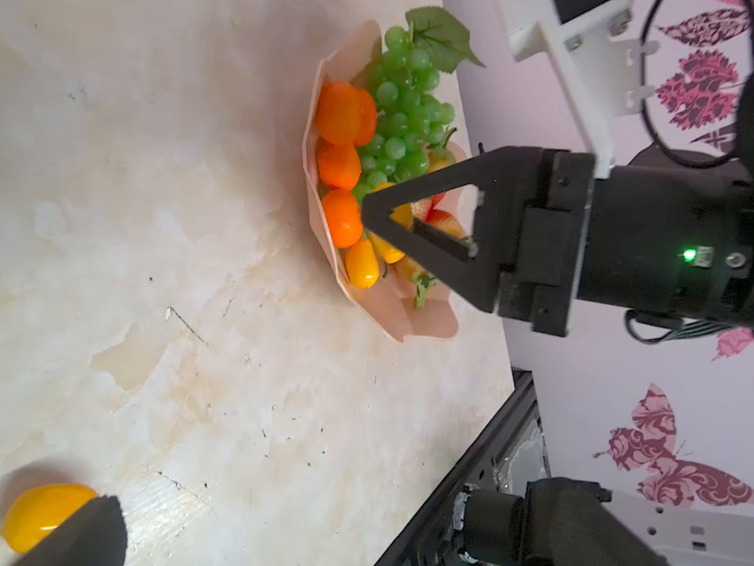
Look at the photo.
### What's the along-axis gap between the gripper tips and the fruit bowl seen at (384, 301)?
About 27.8 cm.

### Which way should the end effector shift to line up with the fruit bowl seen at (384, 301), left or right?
Going by the photo, right.

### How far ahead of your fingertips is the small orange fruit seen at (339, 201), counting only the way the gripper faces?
Close to 27.3 cm.

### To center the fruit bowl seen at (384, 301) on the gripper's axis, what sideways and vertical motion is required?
It's 4.6 cm right and 11.6 cm down in the gripper's frame.

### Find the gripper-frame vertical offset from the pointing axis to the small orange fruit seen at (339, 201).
It's 2.9 cm down in the gripper's frame.

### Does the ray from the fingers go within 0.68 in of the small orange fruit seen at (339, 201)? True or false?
False

